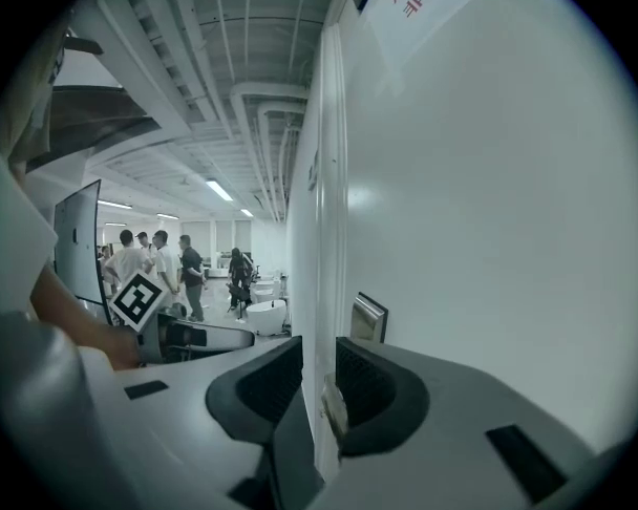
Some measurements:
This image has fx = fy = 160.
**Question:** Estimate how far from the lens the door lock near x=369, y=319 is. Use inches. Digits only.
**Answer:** 7.2

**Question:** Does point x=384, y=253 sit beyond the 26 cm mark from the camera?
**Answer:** no

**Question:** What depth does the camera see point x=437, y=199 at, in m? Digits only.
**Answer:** 0.104

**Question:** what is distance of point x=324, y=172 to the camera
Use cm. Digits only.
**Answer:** 33.5

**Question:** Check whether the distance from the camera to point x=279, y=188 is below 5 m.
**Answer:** yes

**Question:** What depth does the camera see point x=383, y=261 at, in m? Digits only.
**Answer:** 0.178

